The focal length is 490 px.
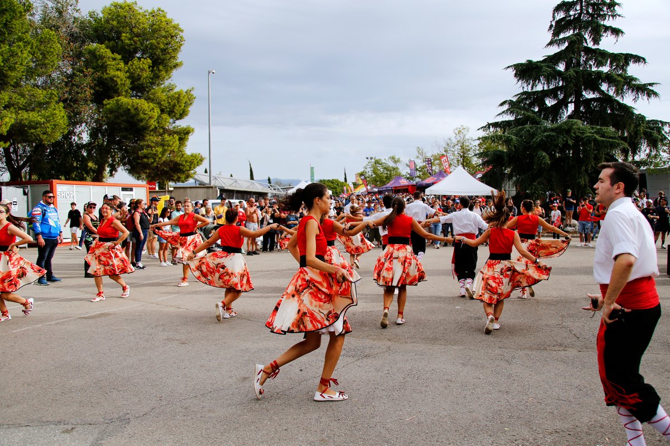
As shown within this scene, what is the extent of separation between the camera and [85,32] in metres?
28.5

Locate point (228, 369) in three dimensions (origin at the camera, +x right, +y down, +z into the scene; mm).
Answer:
(-1077, 1483, 4988)

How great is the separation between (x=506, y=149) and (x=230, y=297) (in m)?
25.0

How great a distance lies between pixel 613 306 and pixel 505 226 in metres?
4.07

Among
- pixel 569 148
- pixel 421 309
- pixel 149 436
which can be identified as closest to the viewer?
pixel 149 436

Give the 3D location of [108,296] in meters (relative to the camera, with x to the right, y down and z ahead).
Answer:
(-4.29, 1.40, 9.38)

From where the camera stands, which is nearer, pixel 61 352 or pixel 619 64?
pixel 61 352

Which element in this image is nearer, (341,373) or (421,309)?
(341,373)

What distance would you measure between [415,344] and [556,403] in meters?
2.08

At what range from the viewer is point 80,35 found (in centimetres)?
2836

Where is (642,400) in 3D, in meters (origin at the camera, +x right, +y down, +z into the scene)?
(1.81, 1.05, 2.92)

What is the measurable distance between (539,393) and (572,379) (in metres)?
0.56

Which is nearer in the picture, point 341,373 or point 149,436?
point 149,436

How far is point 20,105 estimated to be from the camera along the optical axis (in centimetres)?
2217

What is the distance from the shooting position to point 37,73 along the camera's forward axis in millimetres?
23500

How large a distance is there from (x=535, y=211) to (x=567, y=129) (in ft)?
58.1

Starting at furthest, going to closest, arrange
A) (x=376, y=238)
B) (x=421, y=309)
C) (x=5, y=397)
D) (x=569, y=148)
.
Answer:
(x=569, y=148)
(x=376, y=238)
(x=421, y=309)
(x=5, y=397)

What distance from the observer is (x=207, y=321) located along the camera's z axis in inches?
285

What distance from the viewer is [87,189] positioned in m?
21.4

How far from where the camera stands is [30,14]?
24797 millimetres

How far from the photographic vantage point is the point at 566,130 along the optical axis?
26.7m

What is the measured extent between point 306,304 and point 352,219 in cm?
359

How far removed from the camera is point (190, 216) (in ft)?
35.7
